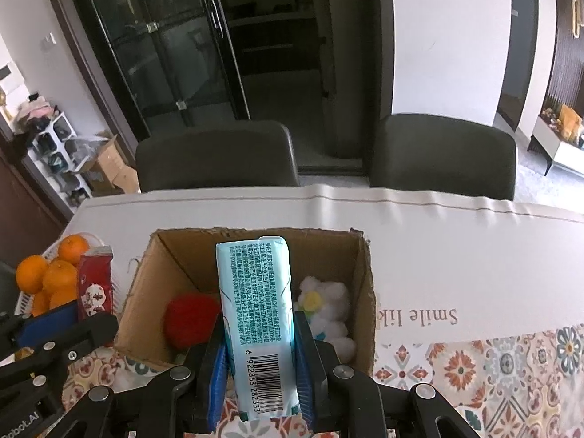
Give me the width of the teal tissue pack, please.
A. 4.1 centimetres
B. 7.0 centimetres
C. 2.4 centimetres
C

Distance of the teal tissue pack from the lens?
A. 18.7 centimetres
B. 4.9 centimetres
C. 9.5 centimetres
C

